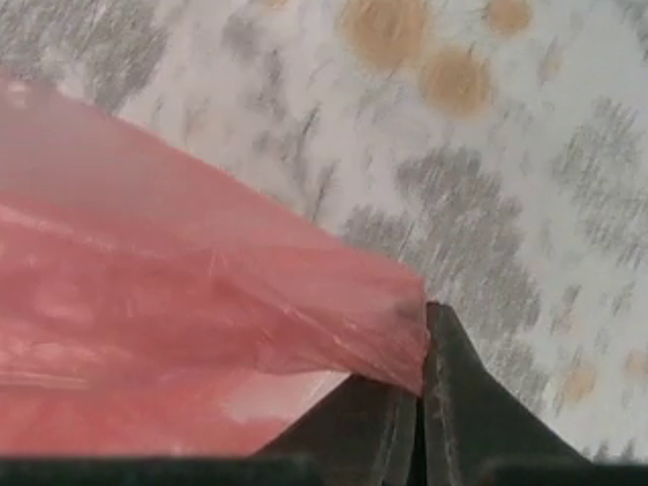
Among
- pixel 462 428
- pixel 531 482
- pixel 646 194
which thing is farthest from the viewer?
pixel 646 194

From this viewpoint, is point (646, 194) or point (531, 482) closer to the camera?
point (531, 482)

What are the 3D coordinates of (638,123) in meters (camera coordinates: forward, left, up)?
(0.338, -0.139, 0.053)

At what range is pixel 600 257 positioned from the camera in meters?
0.339

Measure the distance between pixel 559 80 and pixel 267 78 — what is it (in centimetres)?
13.0

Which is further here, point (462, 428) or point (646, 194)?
point (646, 194)

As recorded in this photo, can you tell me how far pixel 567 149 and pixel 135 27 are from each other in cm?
20.0

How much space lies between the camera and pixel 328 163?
0.354m

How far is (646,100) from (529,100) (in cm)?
5.3

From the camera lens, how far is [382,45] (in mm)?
353

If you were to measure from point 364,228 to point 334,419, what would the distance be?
261 mm

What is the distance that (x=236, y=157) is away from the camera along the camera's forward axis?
0.359 meters

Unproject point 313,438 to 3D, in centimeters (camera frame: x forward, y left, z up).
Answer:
(8.7, 0.1, -2.1)

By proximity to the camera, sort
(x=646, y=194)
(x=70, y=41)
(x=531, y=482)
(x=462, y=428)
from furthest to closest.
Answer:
(x=70, y=41) > (x=646, y=194) > (x=462, y=428) > (x=531, y=482)

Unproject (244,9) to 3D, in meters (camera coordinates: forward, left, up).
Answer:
(0.361, 0.035, 0.104)

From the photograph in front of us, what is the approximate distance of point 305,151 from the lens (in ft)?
1.167

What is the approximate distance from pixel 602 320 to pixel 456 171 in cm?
9.1

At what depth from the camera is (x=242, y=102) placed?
36.0 cm

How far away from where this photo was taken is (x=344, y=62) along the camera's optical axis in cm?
35.5

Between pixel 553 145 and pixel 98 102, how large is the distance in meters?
0.203

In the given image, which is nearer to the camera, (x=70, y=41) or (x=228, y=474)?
(x=228, y=474)

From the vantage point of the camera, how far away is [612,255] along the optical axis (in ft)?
1.109

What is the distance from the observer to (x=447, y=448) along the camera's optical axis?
8.1 centimetres
